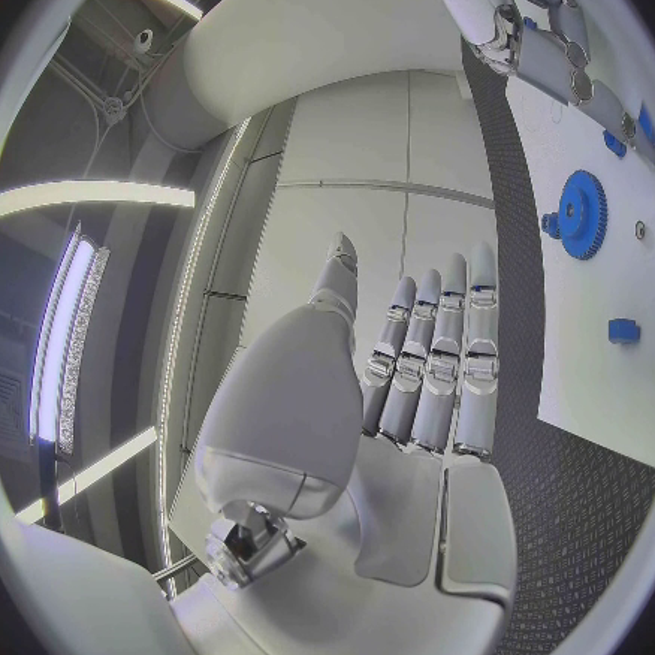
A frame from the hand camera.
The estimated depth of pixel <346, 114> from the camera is 1.1 m.
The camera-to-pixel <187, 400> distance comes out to 1.9 m.
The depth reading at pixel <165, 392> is 1.6 m.
